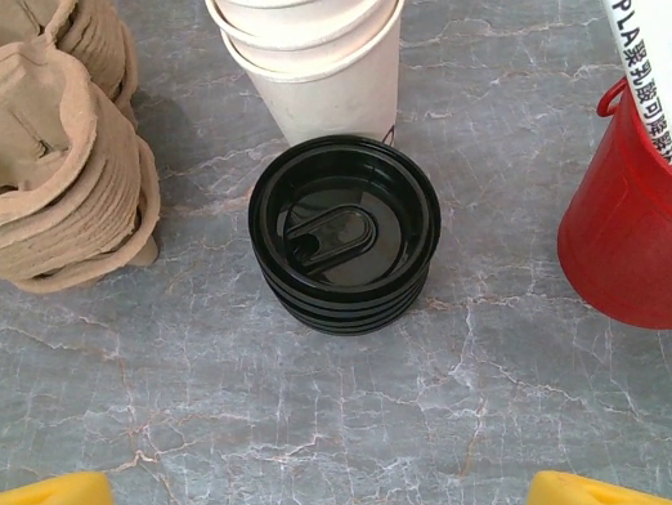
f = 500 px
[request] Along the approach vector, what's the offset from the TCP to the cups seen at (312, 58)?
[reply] approx. 19.4 centimetres
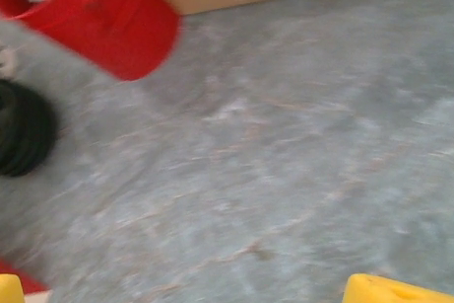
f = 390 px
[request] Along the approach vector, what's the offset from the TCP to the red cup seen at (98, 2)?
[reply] approx. 18.7 centimetres
